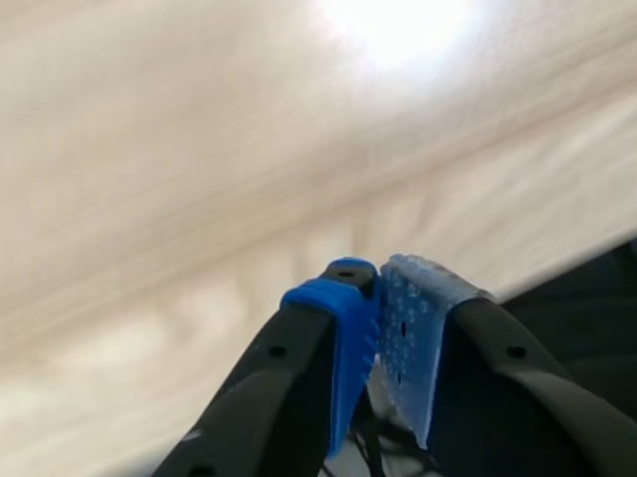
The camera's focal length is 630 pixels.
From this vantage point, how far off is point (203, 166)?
17.1 cm
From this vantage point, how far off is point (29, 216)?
16.8 cm
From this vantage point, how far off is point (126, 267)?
16.7 cm
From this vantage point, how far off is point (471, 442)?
9.3 cm
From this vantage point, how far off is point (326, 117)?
17.4 cm
